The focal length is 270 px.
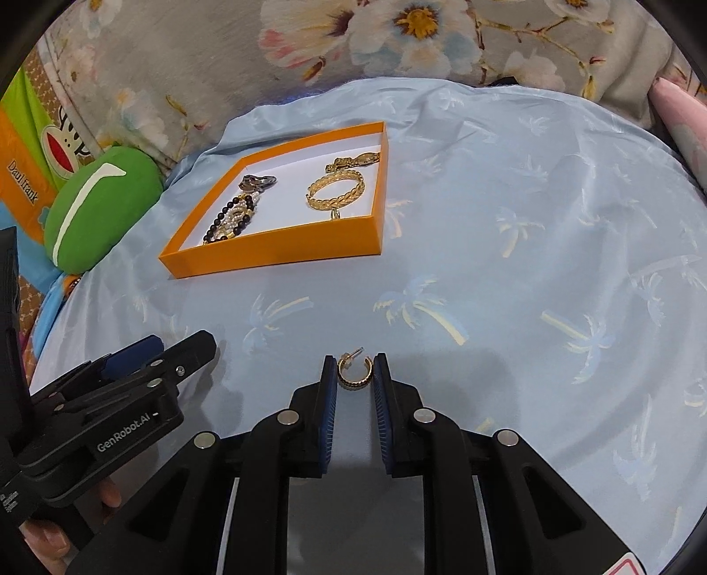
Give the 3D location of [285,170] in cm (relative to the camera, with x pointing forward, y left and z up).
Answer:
(31.7, 9.0, 16.3)

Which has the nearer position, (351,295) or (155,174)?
(351,295)

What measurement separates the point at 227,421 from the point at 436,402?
108mm

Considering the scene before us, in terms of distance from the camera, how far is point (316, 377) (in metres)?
0.134

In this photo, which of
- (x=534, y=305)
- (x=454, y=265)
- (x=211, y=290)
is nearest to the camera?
(x=534, y=305)

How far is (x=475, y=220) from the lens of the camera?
17.9 centimetres

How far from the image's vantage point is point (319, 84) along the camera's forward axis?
0.372 metres

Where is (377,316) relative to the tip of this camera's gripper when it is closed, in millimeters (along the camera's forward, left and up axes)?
(19, -11, 26)

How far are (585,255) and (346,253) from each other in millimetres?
167

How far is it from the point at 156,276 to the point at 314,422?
277 mm

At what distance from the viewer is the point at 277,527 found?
0.041 metres

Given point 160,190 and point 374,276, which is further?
point 160,190

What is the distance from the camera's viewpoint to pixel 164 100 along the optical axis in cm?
33.9

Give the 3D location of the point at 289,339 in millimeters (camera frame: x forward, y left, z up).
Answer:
(153, 38, -24)

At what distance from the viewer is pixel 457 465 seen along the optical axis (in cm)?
5.5

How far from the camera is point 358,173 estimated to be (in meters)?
0.243

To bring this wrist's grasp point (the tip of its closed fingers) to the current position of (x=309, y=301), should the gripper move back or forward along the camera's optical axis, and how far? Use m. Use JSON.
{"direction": "forward", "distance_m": 0.038}

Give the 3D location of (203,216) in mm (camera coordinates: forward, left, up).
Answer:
(265, 172, 92)

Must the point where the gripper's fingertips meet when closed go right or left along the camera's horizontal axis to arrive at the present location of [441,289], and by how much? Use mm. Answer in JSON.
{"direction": "right", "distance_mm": 47}

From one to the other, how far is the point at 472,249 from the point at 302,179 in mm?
210

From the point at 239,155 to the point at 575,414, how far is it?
515mm

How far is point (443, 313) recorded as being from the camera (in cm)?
13.9

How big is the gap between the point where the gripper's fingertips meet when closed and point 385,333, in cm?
2.6

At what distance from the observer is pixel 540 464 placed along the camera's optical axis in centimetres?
5.0

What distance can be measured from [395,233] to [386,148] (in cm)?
12.7

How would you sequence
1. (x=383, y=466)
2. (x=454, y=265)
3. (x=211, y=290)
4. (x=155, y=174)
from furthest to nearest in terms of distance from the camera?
1. (x=155, y=174)
2. (x=211, y=290)
3. (x=454, y=265)
4. (x=383, y=466)
